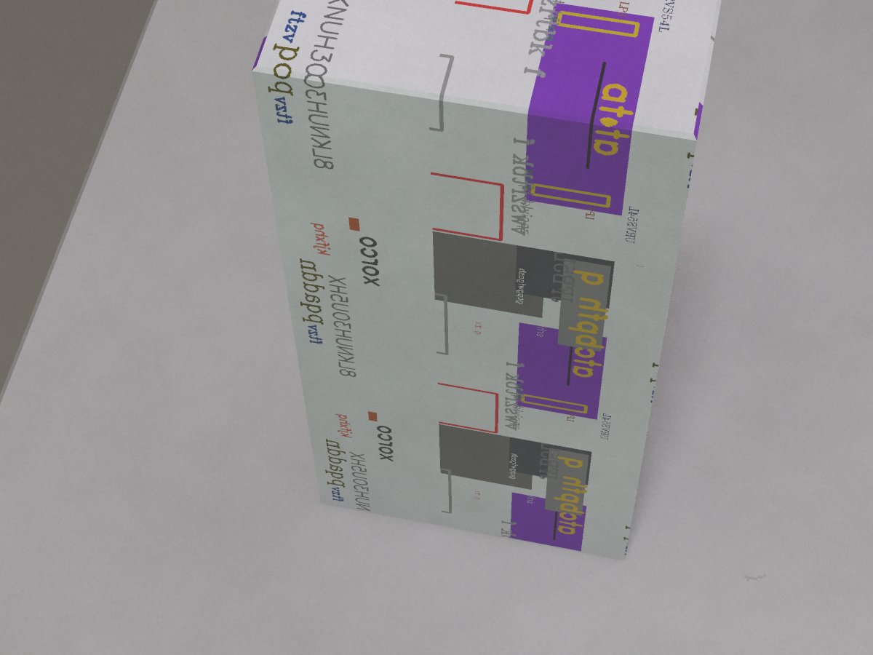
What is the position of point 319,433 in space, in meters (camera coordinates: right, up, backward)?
(-0.030, -0.027, -0.438)

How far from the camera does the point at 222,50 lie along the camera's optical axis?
0.560 m

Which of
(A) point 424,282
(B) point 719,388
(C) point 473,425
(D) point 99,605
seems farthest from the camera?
(B) point 719,388

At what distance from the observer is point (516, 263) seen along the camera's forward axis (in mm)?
357

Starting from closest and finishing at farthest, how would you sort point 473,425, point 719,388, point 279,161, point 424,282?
point 279,161 → point 424,282 → point 473,425 → point 719,388

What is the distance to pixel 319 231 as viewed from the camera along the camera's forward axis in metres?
0.363

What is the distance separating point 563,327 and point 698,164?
0.573ft

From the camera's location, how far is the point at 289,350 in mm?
498

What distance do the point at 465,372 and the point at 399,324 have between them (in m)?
0.021

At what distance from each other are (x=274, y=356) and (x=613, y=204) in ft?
0.606

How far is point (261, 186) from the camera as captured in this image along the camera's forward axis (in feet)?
1.739

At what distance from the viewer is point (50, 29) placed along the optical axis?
1801 mm

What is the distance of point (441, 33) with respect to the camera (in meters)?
0.327

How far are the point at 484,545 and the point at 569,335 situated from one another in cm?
10.6

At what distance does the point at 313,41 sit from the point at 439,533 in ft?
0.586

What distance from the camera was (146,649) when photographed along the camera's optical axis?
1.474ft

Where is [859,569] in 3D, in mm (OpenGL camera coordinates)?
(111, -64, -458)

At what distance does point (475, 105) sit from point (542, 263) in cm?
4.8

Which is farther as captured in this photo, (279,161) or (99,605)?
(99,605)

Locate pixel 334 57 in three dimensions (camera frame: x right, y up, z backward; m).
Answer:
(-0.019, 0.050, -0.324)

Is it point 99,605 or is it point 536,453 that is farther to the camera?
point 99,605

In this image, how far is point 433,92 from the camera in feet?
1.046

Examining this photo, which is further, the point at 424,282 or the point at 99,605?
the point at 99,605
